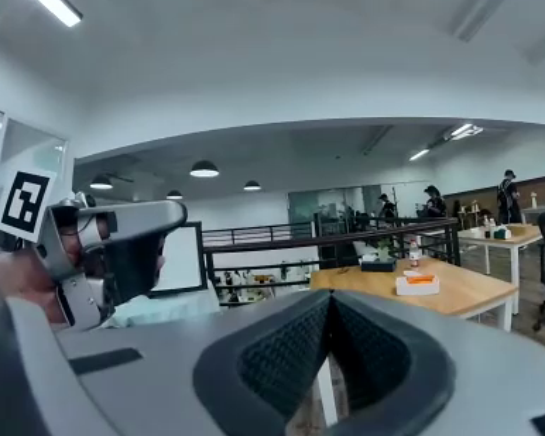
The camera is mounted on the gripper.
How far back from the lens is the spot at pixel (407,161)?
6.23 m
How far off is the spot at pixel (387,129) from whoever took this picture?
4.79 m
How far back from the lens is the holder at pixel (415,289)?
0.91 m
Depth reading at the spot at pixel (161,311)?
1.22 m
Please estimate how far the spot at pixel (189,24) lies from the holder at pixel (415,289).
3.74 m
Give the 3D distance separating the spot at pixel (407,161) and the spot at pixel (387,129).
2.22 m
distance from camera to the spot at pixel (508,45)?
1.26 m
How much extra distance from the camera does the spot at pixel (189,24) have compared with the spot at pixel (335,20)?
0.34 m
